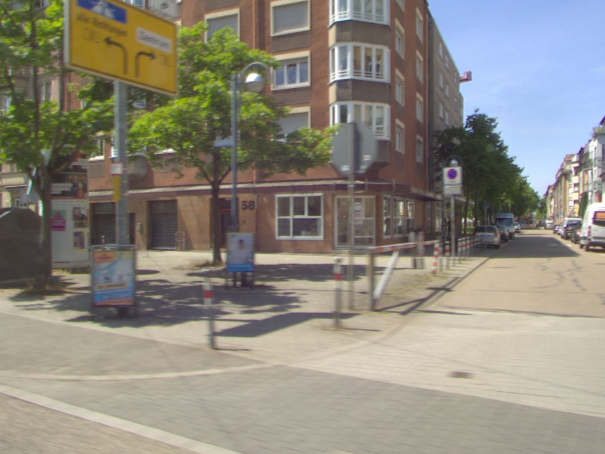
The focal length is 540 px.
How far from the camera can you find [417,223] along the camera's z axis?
3664 cm

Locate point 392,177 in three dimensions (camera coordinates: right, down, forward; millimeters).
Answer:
(4884, -2604, 29588)

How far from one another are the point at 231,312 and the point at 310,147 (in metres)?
10.7

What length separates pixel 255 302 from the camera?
10.2 meters

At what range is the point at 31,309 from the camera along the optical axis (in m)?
9.18

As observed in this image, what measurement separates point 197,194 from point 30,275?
56.7 feet

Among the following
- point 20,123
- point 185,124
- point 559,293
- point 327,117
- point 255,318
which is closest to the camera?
point 255,318

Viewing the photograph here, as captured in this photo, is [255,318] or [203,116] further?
[203,116]

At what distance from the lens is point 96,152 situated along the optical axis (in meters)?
13.8

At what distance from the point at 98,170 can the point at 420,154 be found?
70.3 ft

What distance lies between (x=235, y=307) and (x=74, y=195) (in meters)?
8.40

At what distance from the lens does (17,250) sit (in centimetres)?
1246

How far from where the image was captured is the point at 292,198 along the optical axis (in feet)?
90.4

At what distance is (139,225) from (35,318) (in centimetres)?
2406

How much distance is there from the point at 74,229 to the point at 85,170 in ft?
5.73

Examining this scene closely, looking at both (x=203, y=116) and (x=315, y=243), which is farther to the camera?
(x=315, y=243)

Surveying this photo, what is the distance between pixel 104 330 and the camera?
770 centimetres

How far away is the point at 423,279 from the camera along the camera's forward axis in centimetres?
1487

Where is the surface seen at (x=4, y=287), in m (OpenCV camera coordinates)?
(-6.58, 1.29, 11.73)

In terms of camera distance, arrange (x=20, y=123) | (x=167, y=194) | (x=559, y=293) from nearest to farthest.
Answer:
(x=20, y=123), (x=559, y=293), (x=167, y=194)

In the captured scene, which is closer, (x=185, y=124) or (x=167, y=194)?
(x=185, y=124)

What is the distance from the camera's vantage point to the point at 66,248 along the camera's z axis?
1555 cm

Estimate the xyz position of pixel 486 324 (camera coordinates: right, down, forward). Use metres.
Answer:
(2.81, 1.43, 8.36)
